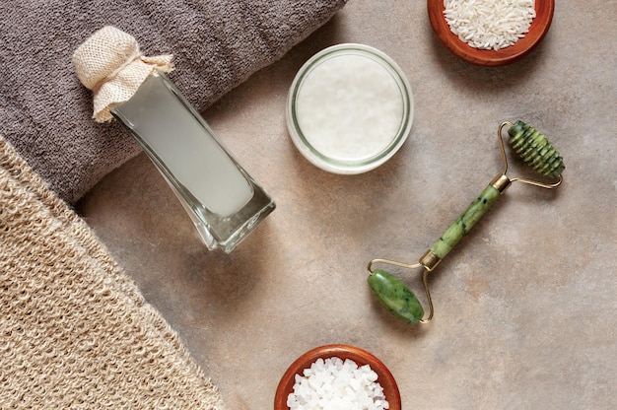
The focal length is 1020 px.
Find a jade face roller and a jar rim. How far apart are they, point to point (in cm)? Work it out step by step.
Jade face roller: pixel (466, 222), depth ≈ 61.3 cm
Jar rim: pixel (375, 156), depth ≈ 59.8 cm
Difference across the image ≈ 6.8 cm
Depth difference = 61.3 - 59.8 = 1.5 cm
Straight-line distance = sqrt(difference across the image^2 + depth difference^2) = sqrt(6.8^2 + 1.5^2) = 7.0 cm
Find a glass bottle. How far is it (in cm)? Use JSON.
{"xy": [194, 163], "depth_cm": 58.3}
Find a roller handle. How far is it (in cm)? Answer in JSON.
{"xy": [465, 222], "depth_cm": 61.4}
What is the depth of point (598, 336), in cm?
63.9
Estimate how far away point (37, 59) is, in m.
0.584
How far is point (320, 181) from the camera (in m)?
0.634
